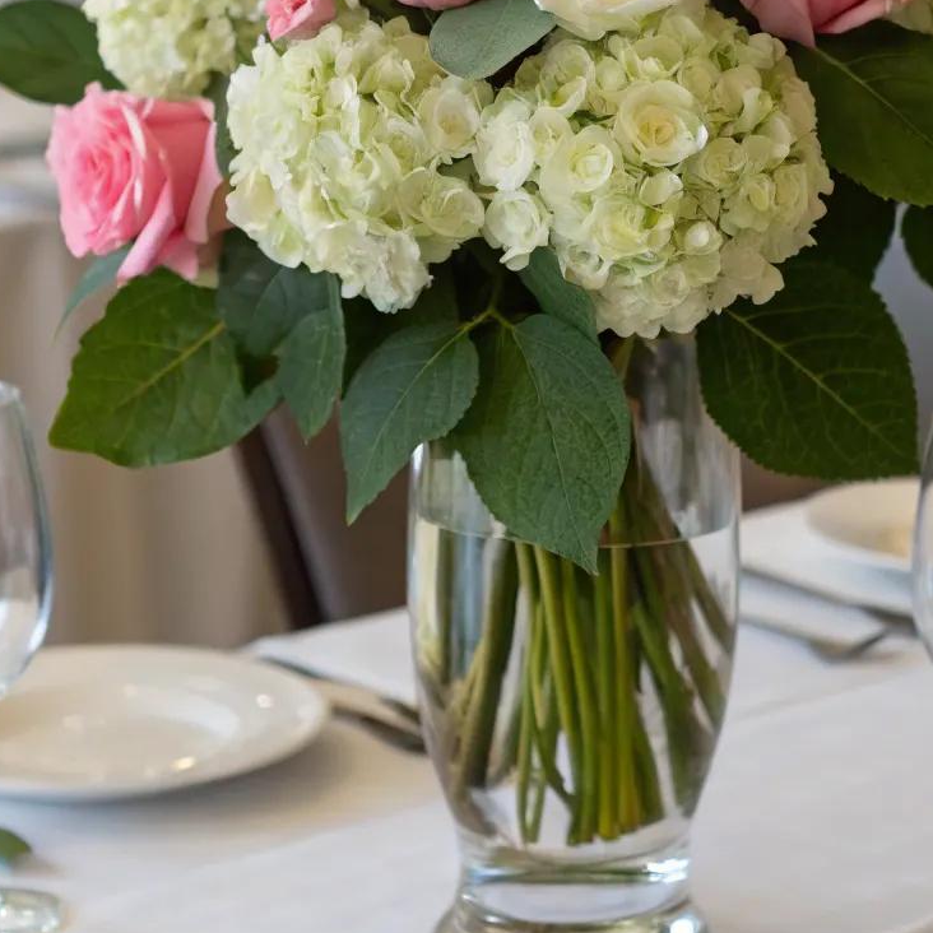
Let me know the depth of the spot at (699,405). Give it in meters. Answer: 1.40
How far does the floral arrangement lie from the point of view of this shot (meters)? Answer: 1.30
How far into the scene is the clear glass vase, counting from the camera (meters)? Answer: 1.38
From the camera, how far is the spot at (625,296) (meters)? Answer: 1.30
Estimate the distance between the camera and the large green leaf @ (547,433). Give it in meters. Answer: 1.32
